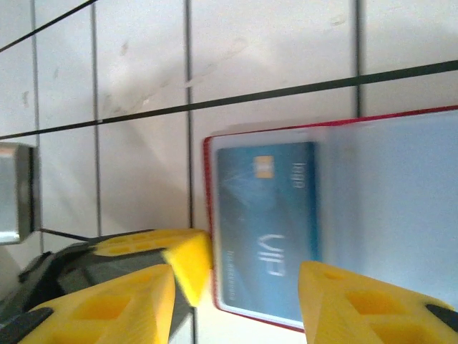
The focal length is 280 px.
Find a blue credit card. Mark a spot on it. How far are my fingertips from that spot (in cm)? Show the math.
Where the fingertips would meet: at (235, 279), depth ≈ 9.3 cm
Blue credit card: at (266, 183), depth ≈ 14.0 cm
Ahead = object depth - fingertip depth = 14.0 - 9.3 = 4.7 cm
Right of the fingertips ≈ 1.7 cm
Down from the fingertips ≈ -3.0 cm
Total distance = √(ahead² + right² + down²) = √(4.7² + 1.7² + (-3.0)²) = 5.8 cm
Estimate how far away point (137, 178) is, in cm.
21.0
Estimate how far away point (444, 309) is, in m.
0.061
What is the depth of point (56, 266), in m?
0.140
